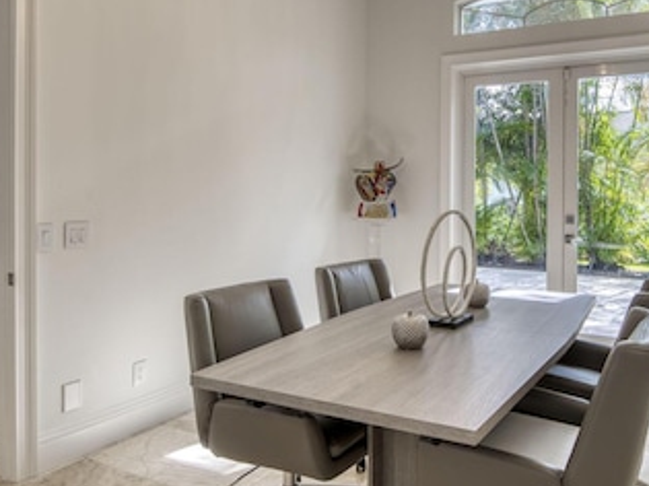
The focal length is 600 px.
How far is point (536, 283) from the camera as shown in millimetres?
4382

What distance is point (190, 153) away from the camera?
3413 mm

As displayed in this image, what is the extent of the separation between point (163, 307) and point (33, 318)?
0.71 metres

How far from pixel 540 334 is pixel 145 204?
2048mm

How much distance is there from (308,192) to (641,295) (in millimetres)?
2665

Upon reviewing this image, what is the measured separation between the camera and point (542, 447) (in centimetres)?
175

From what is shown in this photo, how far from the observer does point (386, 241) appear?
4.89 m

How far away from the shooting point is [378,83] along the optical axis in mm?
4806

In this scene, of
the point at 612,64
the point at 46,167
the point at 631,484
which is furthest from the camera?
the point at 612,64

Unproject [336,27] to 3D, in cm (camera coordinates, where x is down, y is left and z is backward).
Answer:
(-166, -10, -450)

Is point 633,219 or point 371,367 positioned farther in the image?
point 633,219

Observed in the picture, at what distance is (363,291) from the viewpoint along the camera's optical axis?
3.01 metres

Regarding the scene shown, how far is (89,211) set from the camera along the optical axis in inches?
116

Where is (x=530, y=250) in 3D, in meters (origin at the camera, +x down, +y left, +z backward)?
(0.05, -1.55, -4.39)

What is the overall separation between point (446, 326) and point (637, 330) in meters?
0.87

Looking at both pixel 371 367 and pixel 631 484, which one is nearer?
pixel 631 484

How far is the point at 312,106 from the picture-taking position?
14.2ft

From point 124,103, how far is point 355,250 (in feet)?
7.88

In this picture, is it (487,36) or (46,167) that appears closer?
(46,167)

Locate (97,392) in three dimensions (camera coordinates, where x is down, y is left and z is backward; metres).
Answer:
(0.69, 1.05, -3.10)

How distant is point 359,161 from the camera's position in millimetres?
4868

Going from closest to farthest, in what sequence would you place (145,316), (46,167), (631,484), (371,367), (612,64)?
(631,484)
(371,367)
(46,167)
(145,316)
(612,64)

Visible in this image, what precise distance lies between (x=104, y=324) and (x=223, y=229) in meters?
0.89
